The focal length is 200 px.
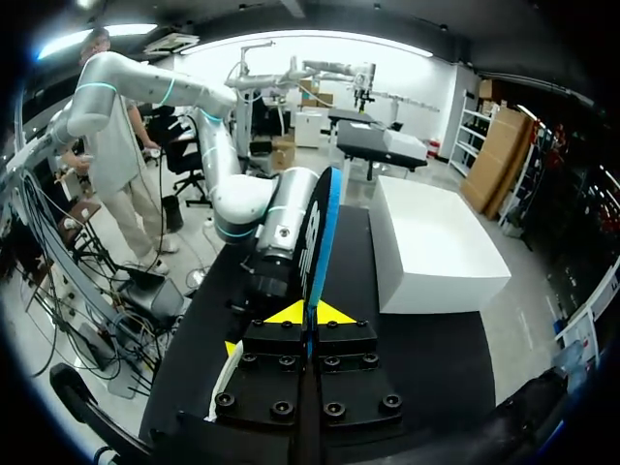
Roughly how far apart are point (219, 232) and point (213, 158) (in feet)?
0.639

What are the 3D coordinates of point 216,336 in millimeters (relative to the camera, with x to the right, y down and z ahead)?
(-183, 208, 325)

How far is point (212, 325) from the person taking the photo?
341mm

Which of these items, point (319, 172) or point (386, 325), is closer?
point (386, 325)

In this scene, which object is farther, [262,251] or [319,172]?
[319,172]

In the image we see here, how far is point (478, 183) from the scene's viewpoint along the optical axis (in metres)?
2.400

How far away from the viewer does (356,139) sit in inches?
59.25

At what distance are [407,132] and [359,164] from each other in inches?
93.86

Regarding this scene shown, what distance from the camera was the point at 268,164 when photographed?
2270mm

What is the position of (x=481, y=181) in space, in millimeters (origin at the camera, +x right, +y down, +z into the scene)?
(2645, -729, 2305)

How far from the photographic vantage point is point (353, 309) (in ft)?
1.312

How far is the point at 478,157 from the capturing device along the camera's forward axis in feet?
7.828

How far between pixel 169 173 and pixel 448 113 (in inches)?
221.68

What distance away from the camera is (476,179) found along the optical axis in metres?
2.452

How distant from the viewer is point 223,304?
38.3 centimetres

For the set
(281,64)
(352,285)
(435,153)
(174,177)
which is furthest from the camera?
(435,153)

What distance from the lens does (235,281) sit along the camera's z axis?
43.4 cm

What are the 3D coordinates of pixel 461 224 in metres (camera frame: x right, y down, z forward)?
(0.453, -0.013, 0.499)

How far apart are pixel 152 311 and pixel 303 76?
159.1 cm

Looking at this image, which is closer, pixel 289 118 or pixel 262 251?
pixel 262 251

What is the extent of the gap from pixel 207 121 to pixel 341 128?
1.597 metres

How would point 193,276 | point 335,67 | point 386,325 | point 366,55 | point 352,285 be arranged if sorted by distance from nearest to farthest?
point 386,325
point 352,285
point 335,67
point 193,276
point 366,55

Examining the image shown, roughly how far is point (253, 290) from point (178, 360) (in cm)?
24.4
